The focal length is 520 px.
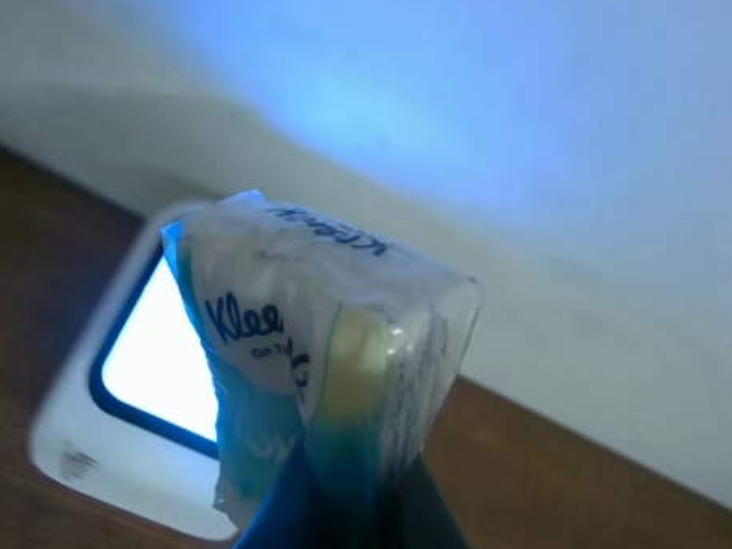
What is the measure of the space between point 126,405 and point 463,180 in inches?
6.41

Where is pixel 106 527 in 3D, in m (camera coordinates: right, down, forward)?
(-0.117, 0.114, 0.229)

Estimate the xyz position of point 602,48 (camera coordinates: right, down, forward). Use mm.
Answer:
(76, -72, 168)

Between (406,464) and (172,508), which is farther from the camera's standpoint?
(172,508)

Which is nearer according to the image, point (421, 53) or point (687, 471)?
point (421, 53)

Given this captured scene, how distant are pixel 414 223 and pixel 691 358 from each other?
0.16m

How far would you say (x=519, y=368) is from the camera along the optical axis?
322 millimetres

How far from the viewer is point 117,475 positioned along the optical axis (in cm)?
19.9

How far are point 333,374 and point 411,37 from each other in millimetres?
150

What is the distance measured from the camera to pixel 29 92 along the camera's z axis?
25.5 centimetres

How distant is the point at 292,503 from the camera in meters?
0.07

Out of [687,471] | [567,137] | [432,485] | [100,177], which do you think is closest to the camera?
[432,485]

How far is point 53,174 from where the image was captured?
299 millimetres

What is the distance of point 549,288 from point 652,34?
12.8 cm

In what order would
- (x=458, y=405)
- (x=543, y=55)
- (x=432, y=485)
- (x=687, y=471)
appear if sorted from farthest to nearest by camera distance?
(x=687, y=471) > (x=458, y=405) > (x=543, y=55) > (x=432, y=485)

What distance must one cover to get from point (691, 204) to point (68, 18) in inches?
10.38

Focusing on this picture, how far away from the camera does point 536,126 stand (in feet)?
0.64

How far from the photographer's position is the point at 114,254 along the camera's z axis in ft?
0.95

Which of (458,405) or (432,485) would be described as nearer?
(432,485)

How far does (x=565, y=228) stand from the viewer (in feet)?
0.75

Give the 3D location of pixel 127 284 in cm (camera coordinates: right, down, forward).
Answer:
(-9.5, 0.4, 20.5)

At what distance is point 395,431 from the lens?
0.240ft
